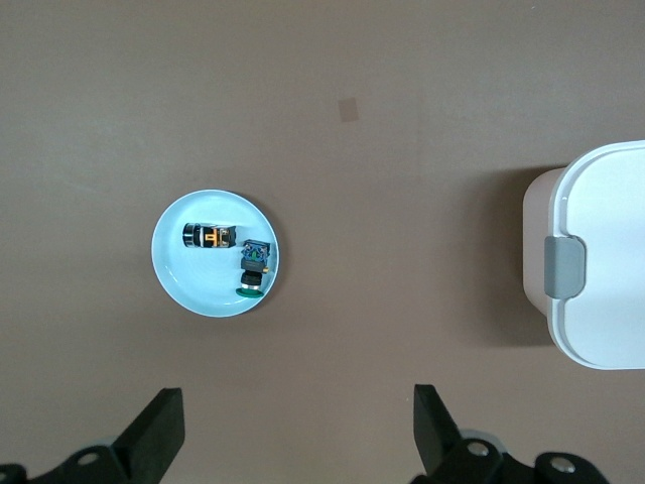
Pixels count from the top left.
[request] Where's the lid relative to the claw, left or right?
[reply] Hmm, right.
[request] Where's the blue plate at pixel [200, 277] relative to the claw, left or right?
[reply] Hmm, left.
[request] What's the approach distance from the fingertips to the blue plate?
[reply] That'd be 41.3 centimeters.
[request] I'd like the distance from the camera to the lid.
[reply] About 39.1 centimeters.
[request] Self-check: in my camera frame, up or down to aim at the lid?
[reply] Up.
